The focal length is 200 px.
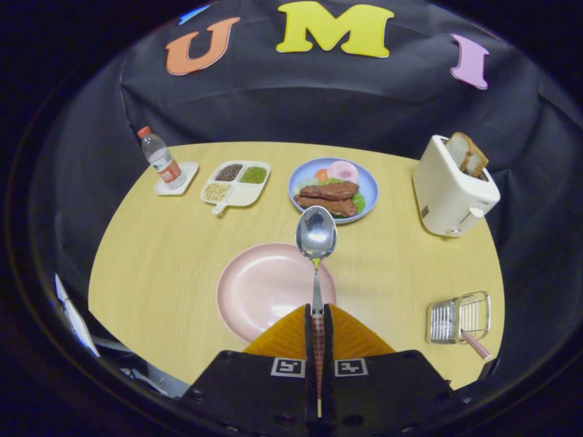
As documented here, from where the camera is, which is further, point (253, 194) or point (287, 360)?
point (253, 194)

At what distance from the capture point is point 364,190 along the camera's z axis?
1.437 feet

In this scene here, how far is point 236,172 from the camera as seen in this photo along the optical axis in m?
0.495

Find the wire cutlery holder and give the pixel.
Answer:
[457,318]

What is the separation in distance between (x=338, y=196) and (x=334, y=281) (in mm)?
193

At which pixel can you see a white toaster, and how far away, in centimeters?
(453, 188), 25.2 centimeters

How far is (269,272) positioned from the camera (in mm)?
332

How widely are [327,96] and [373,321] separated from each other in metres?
0.694

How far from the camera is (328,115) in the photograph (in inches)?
22.12

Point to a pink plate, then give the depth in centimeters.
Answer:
(258, 285), 31.7 centimeters

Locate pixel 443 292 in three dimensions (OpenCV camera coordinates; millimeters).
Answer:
(286, 168, 268)

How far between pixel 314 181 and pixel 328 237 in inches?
12.16

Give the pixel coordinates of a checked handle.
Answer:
(477, 345)

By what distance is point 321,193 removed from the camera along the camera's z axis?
396 millimetres

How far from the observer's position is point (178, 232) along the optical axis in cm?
40.8

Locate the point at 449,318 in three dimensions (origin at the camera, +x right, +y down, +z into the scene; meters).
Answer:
(0.236, 0.182, 0.187)

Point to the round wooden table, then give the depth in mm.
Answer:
(173, 267), 348 mm

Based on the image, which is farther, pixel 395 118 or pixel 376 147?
pixel 376 147

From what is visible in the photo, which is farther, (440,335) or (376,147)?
(376,147)

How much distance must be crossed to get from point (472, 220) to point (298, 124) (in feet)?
2.034

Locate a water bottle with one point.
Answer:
[162,159]

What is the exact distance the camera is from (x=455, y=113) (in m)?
0.400

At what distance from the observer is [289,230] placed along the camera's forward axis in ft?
1.299
